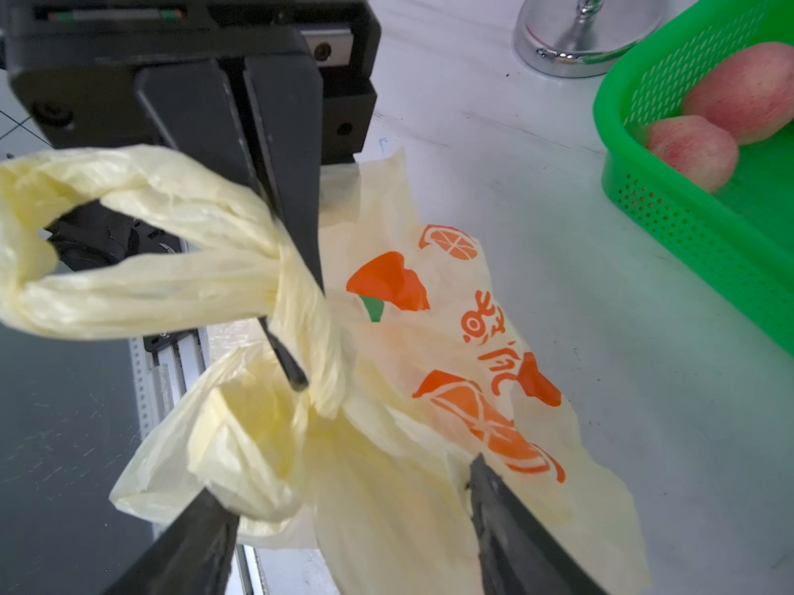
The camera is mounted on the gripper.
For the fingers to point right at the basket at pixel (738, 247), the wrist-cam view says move up.
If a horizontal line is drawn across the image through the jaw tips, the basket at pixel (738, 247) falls above it.
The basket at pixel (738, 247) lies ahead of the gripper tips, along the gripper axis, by 5.7 inches.
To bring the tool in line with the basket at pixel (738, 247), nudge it right.
